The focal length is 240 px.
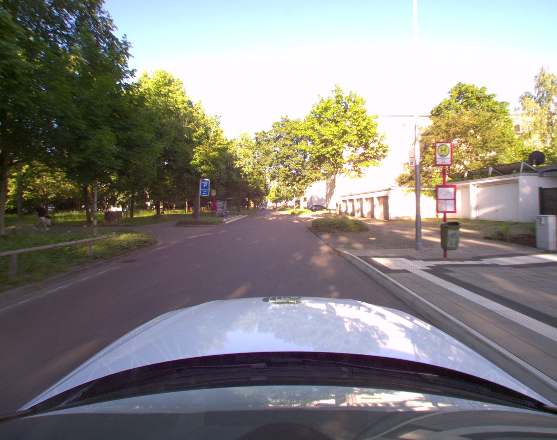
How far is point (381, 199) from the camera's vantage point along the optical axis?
20.5 meters

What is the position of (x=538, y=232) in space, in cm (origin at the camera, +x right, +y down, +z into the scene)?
(729, 33, 674)

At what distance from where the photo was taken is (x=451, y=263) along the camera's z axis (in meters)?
6.04

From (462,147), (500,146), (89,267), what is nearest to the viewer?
(89,267)

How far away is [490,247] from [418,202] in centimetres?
248

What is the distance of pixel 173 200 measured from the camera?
2609 cm

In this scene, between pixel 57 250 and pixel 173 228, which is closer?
pixel 57 250

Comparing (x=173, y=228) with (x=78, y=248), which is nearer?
(x=78, y=248)

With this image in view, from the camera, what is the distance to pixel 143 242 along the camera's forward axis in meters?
9.17

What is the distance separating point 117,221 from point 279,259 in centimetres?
1837

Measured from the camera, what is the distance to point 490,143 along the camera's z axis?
2083cm

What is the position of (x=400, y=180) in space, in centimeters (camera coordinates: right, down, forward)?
(1355, -442, 2645)

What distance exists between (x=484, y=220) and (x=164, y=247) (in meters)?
17.4

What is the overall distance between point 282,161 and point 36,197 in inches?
1316

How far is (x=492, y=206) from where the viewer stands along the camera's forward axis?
45.7ft

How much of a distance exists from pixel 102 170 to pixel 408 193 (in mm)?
18698

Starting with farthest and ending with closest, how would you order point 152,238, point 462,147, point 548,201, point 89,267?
point 462,147
point 548,201
point 152,238
point 89,267

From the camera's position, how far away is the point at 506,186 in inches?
512

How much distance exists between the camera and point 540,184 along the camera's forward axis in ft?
39.7

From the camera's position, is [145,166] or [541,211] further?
[541,211]

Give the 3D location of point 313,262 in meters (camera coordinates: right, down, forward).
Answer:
(1.01, 1.21, 7.08)

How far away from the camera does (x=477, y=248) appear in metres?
7.52

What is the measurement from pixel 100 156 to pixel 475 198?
19.4 meters
